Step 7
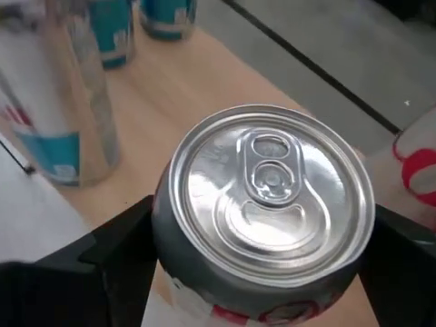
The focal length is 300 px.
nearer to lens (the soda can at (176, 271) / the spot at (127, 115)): soda can at (176, 271)
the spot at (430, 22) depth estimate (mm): 2271
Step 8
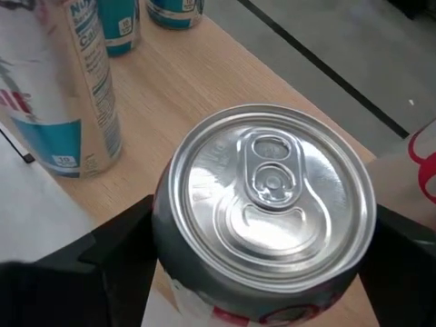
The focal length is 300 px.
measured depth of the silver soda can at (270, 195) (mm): 75
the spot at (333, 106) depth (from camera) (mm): 1616
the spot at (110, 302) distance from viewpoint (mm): 65
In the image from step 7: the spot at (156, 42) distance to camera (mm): 278
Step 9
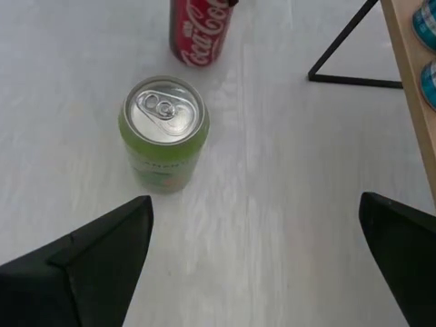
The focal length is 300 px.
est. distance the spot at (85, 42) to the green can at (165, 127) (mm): 230
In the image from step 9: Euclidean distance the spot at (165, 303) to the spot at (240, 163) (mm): 166
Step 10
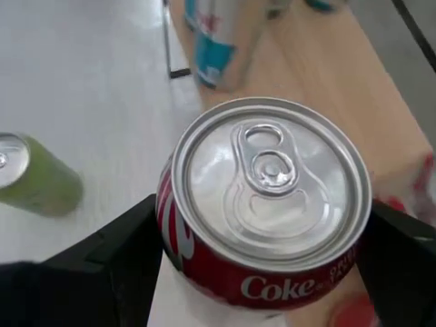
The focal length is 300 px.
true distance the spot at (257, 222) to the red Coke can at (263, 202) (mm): 6
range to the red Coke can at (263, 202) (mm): 78
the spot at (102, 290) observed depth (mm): 63
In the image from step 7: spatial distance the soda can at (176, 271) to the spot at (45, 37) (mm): 92
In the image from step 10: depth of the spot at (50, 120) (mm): 419
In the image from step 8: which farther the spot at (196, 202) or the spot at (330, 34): spot at (330, 34)
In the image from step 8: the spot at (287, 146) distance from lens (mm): 83
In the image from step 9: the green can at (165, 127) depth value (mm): 208
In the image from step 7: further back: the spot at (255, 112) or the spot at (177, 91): spot at (177, 91)
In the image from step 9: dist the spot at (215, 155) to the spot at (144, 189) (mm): 86
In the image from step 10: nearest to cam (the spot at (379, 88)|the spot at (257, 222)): spot at (257, 222)
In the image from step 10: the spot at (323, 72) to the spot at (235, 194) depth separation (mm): 214
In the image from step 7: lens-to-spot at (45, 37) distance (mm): 104
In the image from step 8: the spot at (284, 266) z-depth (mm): 68
